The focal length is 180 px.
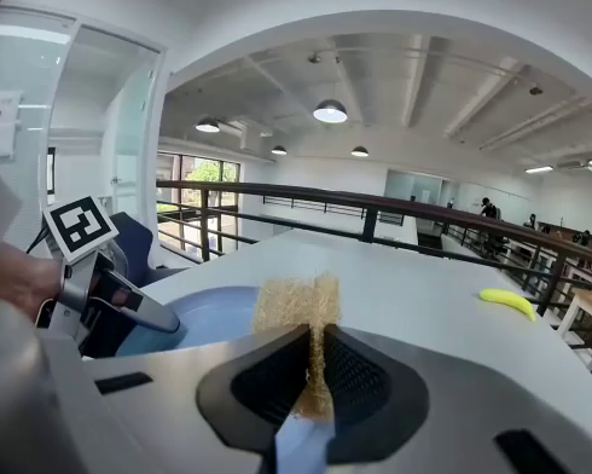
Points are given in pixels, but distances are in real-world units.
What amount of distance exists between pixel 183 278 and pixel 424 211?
3.283 feet

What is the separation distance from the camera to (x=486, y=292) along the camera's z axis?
0.35 m

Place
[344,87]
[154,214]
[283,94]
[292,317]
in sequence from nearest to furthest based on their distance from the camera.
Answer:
[292,317]
[154,214]
[344,87]
[283,94]

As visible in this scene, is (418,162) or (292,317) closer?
(292,317)

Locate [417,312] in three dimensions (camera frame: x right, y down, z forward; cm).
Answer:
(27.4, 17.6, 34.6)

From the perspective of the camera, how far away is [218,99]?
14.966 feet

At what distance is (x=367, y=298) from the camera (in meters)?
0.41

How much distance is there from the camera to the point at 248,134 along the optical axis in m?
4.70

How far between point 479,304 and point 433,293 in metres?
0.14

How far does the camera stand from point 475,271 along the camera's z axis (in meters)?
0.57

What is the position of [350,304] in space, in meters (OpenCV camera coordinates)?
(0.122, 0.153, 0.386)

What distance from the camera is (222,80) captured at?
11.834 ft

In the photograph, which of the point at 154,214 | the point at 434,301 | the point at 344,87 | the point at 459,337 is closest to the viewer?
the point at 459,337

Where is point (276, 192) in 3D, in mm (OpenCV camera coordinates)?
(-129, -280, 1154)

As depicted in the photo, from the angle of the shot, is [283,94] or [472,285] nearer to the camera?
[472,285]

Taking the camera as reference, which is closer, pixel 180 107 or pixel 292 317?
pixel 292 317

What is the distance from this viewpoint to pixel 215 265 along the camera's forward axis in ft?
1.67

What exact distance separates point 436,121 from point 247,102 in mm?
5769

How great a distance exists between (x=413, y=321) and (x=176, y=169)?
22.447 feet

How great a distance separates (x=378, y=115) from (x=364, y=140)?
1089mm

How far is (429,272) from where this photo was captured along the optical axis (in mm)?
556

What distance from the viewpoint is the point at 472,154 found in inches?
164.71

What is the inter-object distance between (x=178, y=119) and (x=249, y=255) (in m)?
5.82
